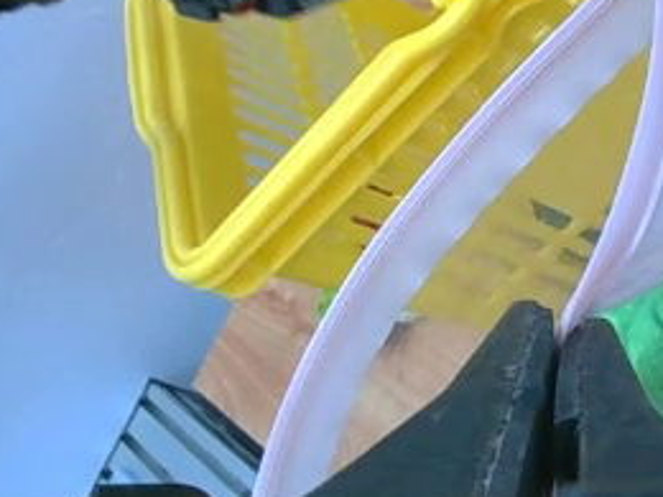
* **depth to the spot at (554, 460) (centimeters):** 10
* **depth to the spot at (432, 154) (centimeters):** 37
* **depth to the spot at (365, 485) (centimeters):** 9
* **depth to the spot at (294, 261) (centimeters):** 39
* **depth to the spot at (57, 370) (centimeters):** 86
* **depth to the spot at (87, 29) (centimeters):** 81
